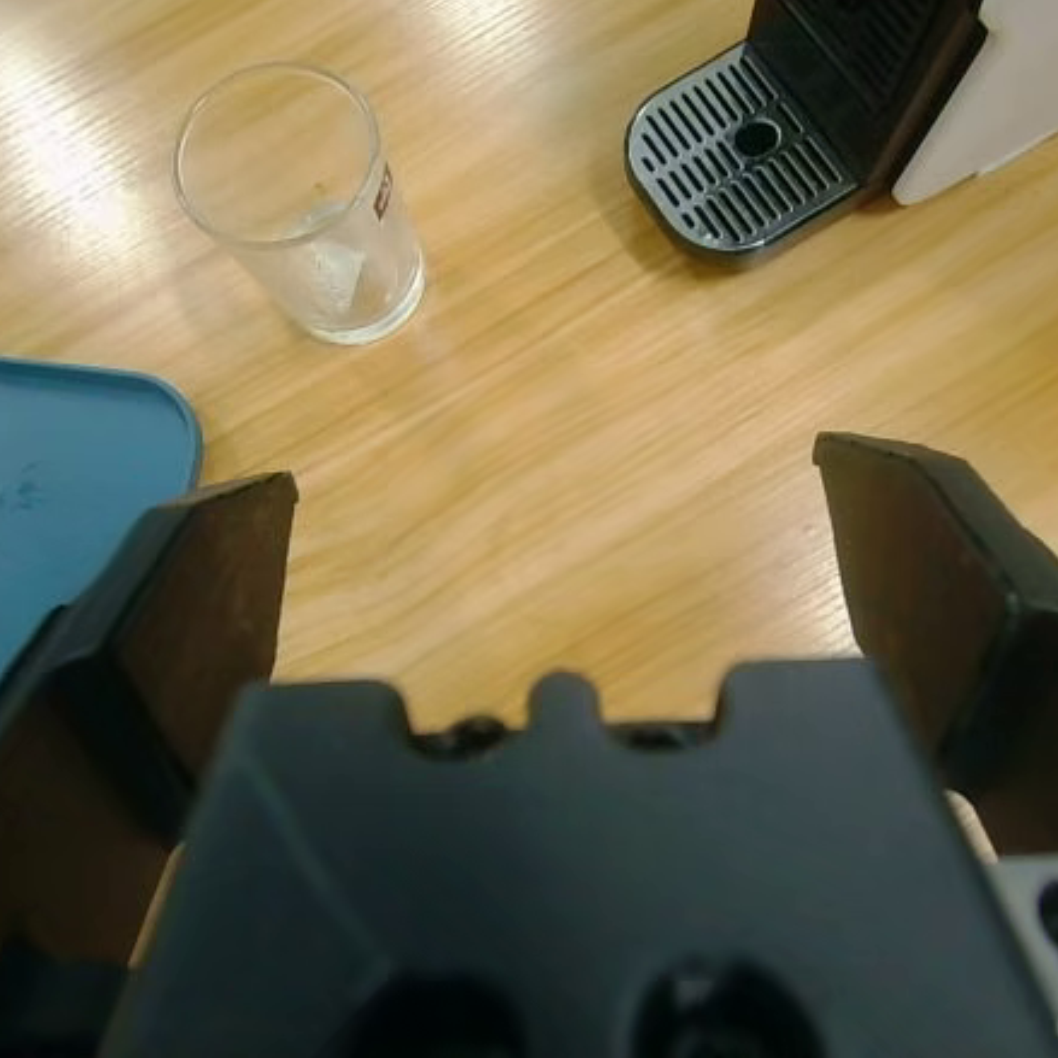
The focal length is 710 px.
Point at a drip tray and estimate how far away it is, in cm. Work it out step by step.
Pixel: (731, 167)
Edges: (668, 84), (788, 238)
Span in the image = sqrt((788 - 668)**2 + (238 - 84)**2) = 195 px
Physical span ~ 8.5 cm
Distance = focal length * physical span / span in the image = 710 * 8.5 / 195 = 30.9 cm
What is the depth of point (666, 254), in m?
0.32
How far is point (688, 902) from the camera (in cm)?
4.4
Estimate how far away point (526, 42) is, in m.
0.34
